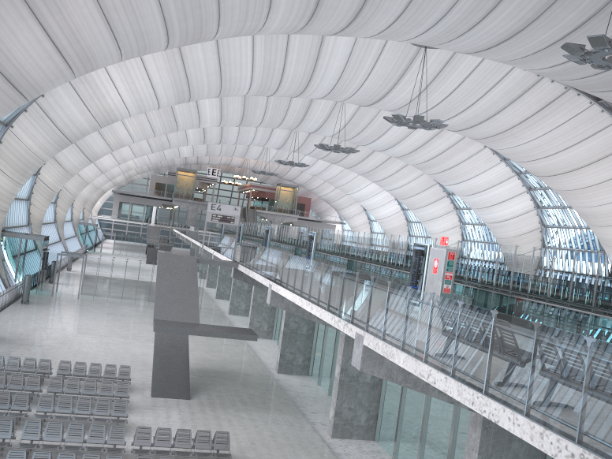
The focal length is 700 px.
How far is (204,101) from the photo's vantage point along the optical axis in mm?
61399

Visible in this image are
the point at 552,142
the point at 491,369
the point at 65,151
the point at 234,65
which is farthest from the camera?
the point at 65,151

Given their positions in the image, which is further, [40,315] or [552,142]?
[552,142]

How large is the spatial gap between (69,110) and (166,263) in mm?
17796

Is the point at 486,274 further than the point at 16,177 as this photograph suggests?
No

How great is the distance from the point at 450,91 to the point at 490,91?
2622 millimetres

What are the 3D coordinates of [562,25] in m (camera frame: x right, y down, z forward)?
(11.28, -8.96, 30.52)

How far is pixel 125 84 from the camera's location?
4312 cm

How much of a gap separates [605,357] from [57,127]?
138 feet

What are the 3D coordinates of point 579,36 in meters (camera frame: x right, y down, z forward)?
(12.31, -8.68, 31.25)

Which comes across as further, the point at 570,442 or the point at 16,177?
the point at 16,177

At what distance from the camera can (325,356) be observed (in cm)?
3163

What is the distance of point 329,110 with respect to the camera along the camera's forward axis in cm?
6399

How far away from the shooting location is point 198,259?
102 feet

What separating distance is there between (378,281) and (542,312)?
16.7 ft

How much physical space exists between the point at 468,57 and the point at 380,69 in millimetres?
5637

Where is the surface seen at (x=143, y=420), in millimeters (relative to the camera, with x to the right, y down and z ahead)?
(-5266, 6191, 22732)

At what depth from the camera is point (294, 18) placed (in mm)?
30253

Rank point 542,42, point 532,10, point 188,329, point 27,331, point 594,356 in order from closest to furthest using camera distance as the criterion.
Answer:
point 594,356 → point 188,329 → point 532,10 → point 542,42 → point 27,331

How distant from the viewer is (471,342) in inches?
361

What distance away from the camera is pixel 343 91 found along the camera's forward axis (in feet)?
161

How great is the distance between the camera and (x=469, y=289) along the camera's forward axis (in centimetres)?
1958

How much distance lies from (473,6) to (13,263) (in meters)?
35.7
